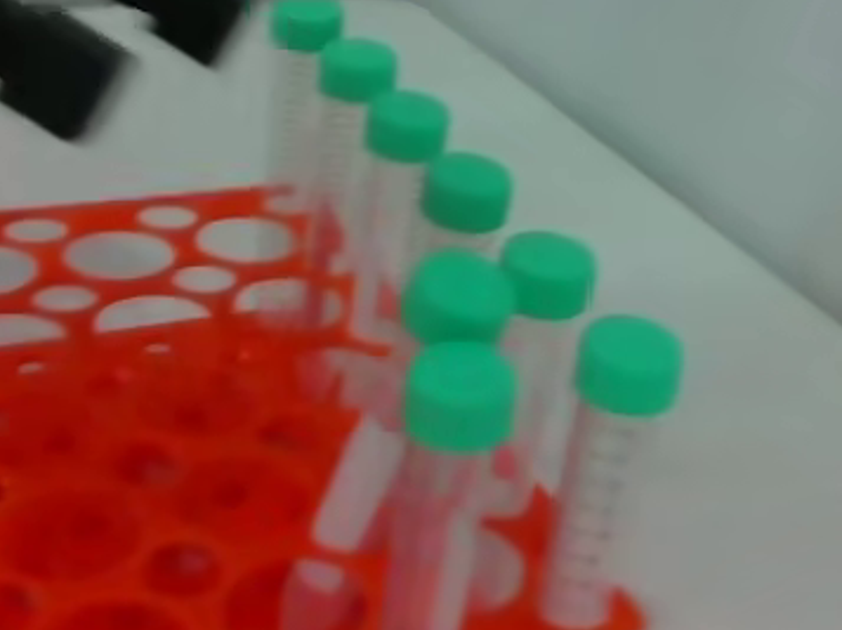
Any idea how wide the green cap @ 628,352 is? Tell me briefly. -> I'd estimate 1.9 centimetres.
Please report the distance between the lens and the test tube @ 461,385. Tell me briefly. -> The test tube @ 461,385 sits about 24.0 centimetres away.
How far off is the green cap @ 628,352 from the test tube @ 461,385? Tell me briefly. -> Roughly 3.6 centimetres in a straight line.
